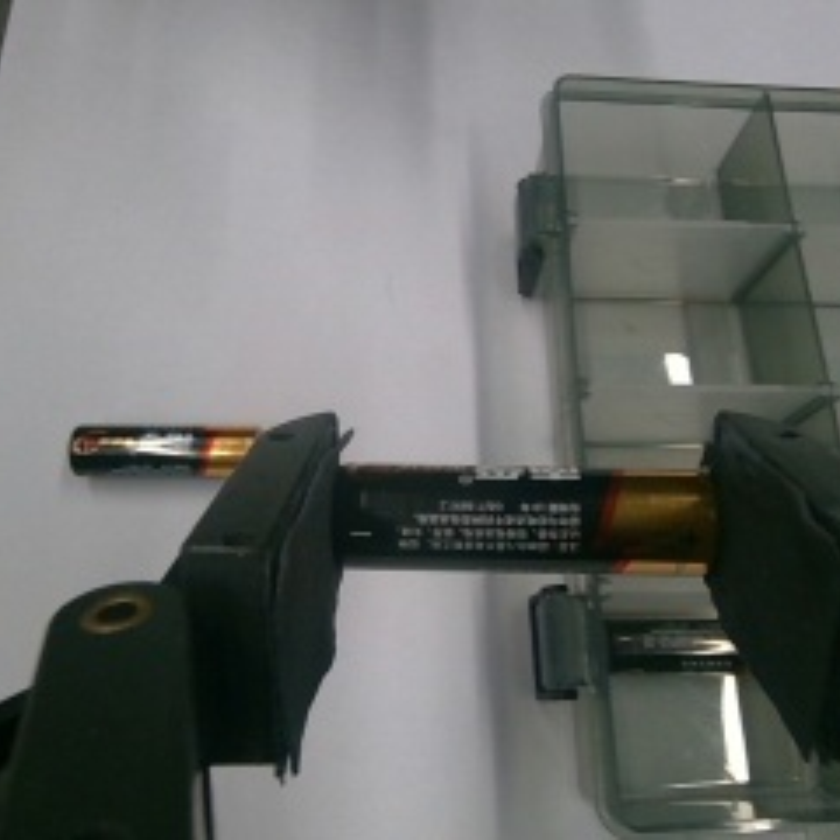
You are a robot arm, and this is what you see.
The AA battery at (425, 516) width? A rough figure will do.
0.01m
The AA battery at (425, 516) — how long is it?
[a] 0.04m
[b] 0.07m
[a] 0.04m
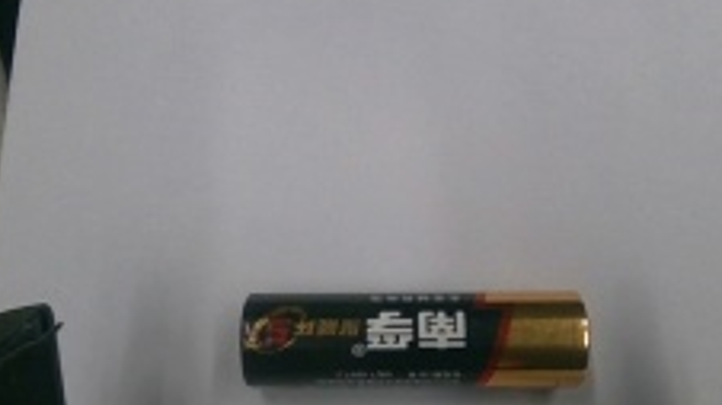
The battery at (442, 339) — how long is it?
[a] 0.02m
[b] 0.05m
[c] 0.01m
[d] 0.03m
[b] 0.05m
